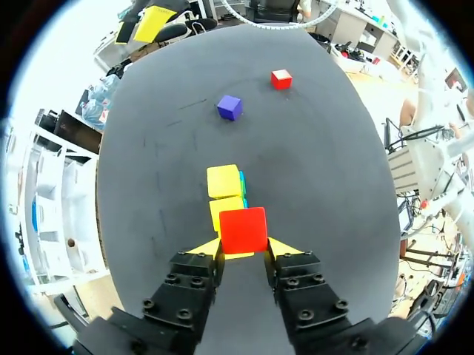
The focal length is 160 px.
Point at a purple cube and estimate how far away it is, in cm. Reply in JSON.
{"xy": [229, 107], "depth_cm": 23.4}
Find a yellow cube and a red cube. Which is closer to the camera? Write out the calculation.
Yellow cube: at (223, 177), depth ~ 15.3 cm
Red cube: at (242, 225), depth ~ 10.3 cm
Depths: 10.3 < 15.3
Closer: red cube
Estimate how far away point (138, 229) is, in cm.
23.7
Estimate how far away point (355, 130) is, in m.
0.243
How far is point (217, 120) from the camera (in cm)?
26.5
